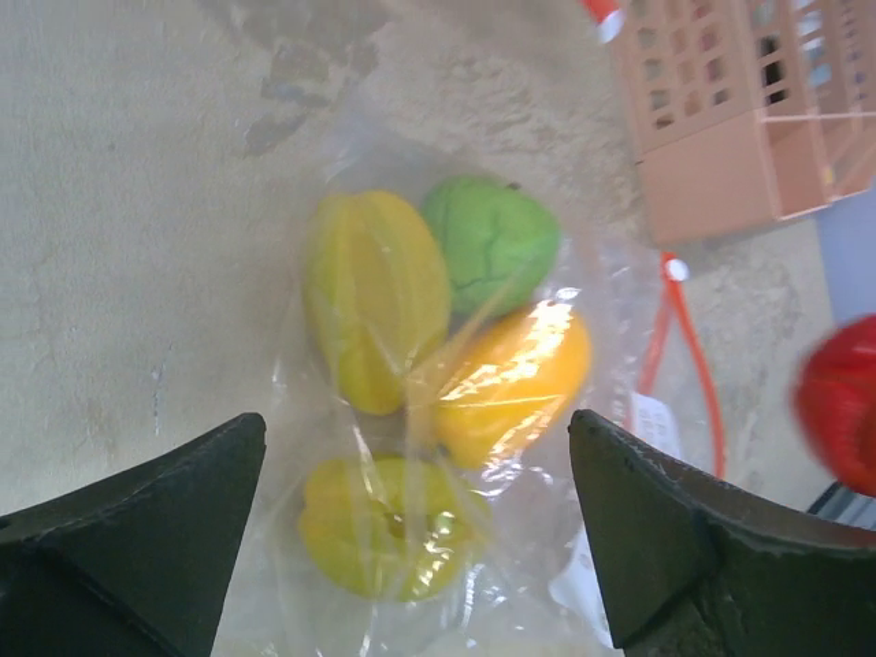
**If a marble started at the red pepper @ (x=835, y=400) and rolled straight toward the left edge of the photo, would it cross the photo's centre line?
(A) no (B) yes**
(B) yes

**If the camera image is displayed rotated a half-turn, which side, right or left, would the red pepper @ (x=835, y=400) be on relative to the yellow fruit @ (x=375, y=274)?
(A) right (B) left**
(B) left

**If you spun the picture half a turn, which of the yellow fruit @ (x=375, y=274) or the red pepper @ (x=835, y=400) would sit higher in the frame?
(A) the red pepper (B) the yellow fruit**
(A) the red pepper

